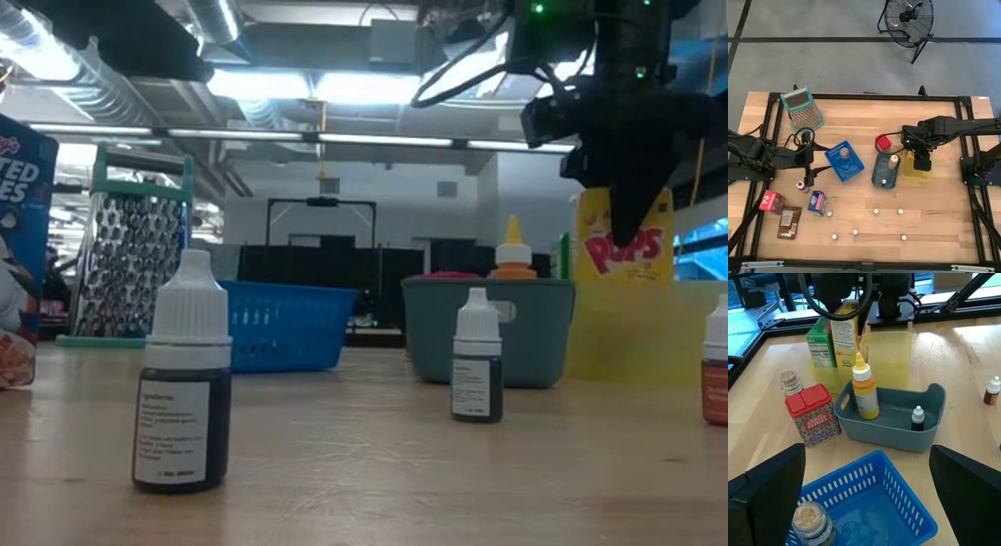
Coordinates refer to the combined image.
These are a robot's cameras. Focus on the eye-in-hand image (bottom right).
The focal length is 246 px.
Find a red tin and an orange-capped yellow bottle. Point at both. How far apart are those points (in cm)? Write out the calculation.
Red tin: pixel (814, 415), depth ≈ 36.2 cm
Orange-capped yellow bottle: pixel (863, 390), depth ≈ 37.6 cm
Difference in the image plane ≈ 8.2 cm
Depth difference = 37.6 - 36.2 = 1.4 cm
Straight-line distance = √(difference in the image plane² + depth difference²) = √(8.2² + 1.4²) = 8.3 cm
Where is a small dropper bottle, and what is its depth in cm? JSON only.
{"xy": [917, 417], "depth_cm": 35.7}
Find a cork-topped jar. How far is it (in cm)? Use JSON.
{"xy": [809, 523], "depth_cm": 25.5}
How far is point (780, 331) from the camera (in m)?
0.715
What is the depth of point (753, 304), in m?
3.303
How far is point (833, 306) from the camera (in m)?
0.375
